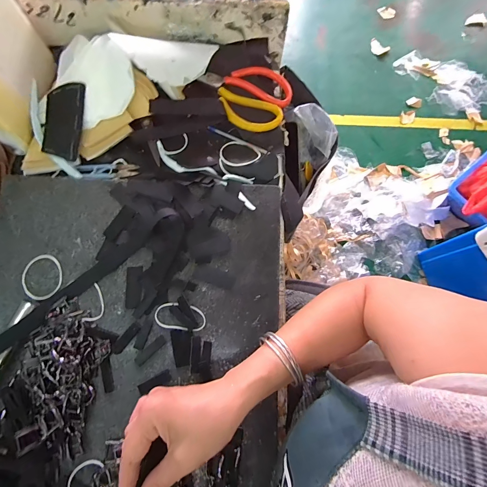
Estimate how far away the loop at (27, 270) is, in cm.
40.1
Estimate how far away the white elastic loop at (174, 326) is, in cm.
39.1
